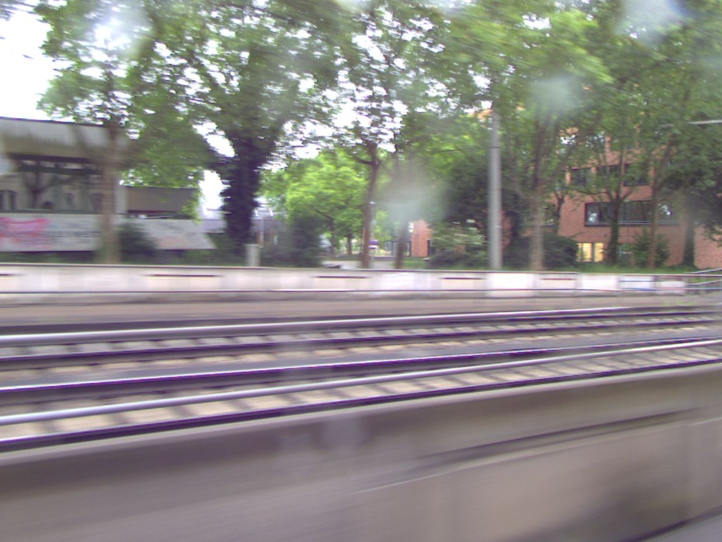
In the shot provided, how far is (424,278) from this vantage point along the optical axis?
57.4ft

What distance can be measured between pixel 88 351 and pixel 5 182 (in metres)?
23.2

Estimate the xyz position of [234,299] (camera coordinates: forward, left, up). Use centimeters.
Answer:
(1395, 293, -63)

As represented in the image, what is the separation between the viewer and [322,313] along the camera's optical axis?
1283 centimetres

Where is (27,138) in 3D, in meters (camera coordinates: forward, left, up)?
(22.16, 12.74, 4.85)

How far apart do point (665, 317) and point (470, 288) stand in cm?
524

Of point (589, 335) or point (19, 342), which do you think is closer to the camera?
point (19, 342)

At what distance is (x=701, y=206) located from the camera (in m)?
38.5

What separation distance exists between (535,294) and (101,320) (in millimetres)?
13974

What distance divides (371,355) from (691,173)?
3269cm

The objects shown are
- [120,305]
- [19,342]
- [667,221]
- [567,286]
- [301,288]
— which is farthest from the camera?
[667,221]

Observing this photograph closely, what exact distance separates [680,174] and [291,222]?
75.0 ft

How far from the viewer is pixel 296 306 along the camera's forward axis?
13871 millimetres

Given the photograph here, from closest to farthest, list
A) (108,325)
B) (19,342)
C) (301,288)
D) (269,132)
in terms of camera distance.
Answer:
(19,342)
(108,325)
(301,288)
(269,132)

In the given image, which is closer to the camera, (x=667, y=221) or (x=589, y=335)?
(x=589, y=335)

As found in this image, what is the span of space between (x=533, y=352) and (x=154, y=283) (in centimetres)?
759

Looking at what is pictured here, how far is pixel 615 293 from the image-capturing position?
19337 millimetres

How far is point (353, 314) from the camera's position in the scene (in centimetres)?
1302

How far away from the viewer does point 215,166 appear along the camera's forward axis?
32.2 m

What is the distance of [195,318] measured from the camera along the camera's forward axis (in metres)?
11.2

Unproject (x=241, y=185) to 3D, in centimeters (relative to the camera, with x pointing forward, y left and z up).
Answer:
(3204, 635, 436)

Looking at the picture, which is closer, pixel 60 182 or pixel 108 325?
pixel 108 325

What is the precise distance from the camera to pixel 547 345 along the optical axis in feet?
38.9
